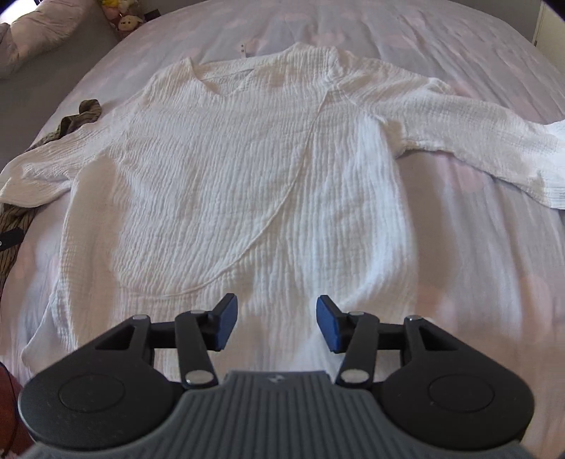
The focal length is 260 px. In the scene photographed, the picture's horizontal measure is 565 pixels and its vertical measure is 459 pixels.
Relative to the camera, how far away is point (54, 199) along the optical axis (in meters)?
0.35

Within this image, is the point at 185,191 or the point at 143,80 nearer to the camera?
the point at 185,191

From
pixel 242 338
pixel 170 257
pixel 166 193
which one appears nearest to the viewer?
pixel 242 338

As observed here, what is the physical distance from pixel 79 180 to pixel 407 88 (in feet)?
1.62

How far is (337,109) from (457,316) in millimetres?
270

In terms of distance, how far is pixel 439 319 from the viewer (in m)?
0.19

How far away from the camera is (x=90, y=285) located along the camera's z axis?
0.842 ft

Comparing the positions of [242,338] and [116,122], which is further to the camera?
[116,122]

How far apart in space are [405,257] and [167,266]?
0.22 meters

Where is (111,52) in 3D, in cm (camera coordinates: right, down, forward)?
(-66.1, -74.0, 69.9)

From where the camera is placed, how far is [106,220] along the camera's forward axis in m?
0.29

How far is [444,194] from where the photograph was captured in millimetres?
234

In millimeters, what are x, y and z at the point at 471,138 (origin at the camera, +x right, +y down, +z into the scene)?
(248, -128, 254)

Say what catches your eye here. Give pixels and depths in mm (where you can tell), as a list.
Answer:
- pillow (35, 35)
- brown striped garment (78, 117): 403 mm

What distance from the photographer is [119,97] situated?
1.446 ft

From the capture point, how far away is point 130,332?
0.08 metres

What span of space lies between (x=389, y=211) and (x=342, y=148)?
0.10 m

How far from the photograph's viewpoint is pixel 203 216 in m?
0.27
